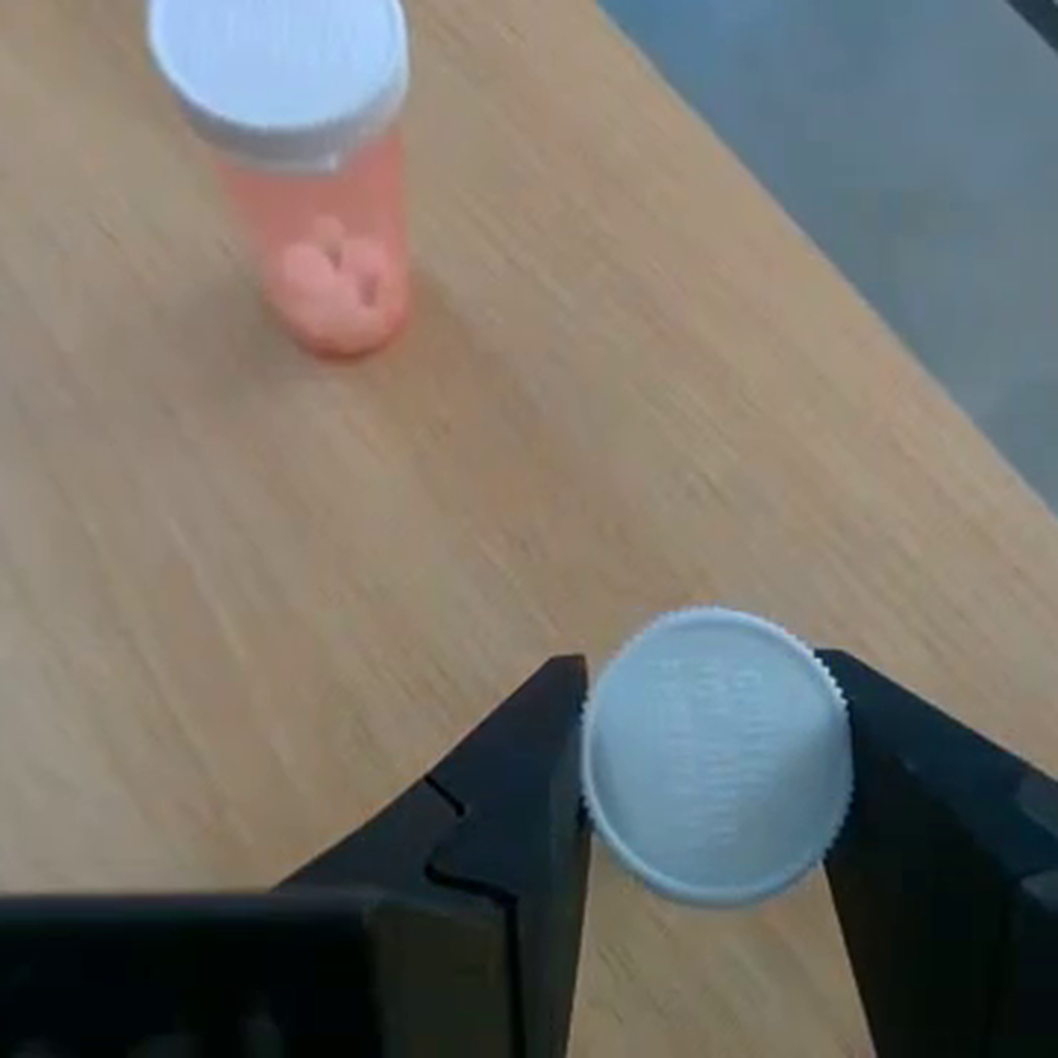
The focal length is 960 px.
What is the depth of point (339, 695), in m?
0.143
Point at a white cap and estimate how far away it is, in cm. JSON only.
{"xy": [718, 733], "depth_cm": 8.8}
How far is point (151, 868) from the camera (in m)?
0.132
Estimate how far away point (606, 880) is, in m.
0.144
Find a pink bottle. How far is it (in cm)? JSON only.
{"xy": [286, 69], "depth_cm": 9.6}
